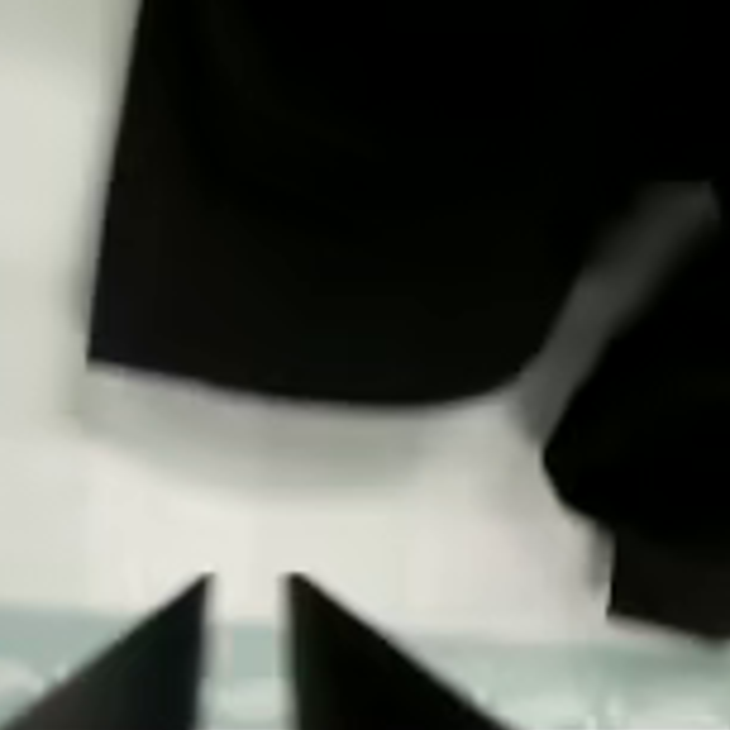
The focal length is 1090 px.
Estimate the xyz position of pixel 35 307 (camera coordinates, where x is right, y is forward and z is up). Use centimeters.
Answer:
(-7.9, 25.6, 1.4)

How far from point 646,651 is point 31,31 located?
0.224 meters

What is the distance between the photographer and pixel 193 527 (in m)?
0.275

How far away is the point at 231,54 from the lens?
0.811 feet

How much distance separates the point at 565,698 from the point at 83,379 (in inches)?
6.14

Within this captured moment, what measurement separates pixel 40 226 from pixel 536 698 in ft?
0.593

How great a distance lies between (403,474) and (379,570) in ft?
0.087

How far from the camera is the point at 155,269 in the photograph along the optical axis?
0.256m

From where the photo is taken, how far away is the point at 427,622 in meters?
0.292

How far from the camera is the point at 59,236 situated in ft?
0.834

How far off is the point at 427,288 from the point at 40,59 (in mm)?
105

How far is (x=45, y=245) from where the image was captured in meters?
0.254

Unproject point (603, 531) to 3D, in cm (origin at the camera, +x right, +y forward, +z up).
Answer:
(6.2, 29.7, -4.4)

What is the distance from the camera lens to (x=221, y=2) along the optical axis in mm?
245

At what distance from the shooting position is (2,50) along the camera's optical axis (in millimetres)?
244

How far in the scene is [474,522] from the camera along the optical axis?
0.289 meters

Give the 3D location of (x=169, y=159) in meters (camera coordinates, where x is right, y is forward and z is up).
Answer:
(-0.045, 0.252, 0.048)
